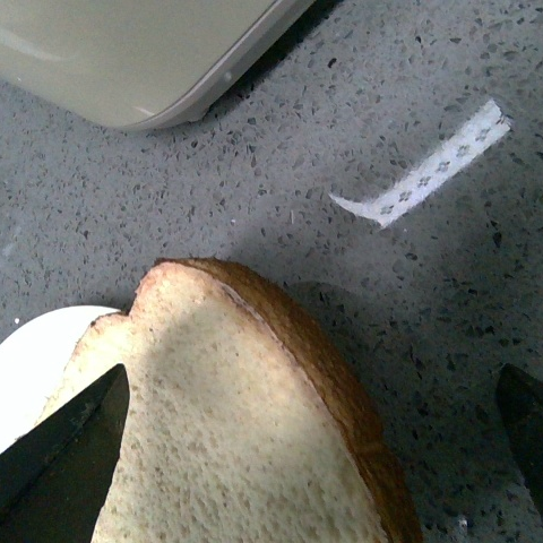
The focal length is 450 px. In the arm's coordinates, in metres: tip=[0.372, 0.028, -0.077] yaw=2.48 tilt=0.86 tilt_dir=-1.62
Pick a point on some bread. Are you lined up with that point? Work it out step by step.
Bread: at (252, 441)
Going straight down, the gripper lands at: (302, 378)
Offset right in the image ≈ -0.007 m
Offset up in the image ≈ -0.013 m
Image right, in the arm's axes = (cos(yaw), sin(yaw)) = (cos(2.48), sin(2.48)) = (-0.789, 0.614)
Image up, in the arm's axes = (-sin(yaw), cos(yaw)) = (-0.614, -0.789)
Move = offset right × image right + offset up × image up = -0.007 × (-0.789, 0.614) + (-0.013) × (-0.614, -0.789) = (0.014, 0.006) m
New position = tip + move = (0.372, 0.028) + (0.014, 0.006) = (0.386, 0.034) m
Distance to move = √(0.014² + 0.006²) = 0.015 m
Lined up (within 0.02 m)? 0.015 < 0.02, so yes
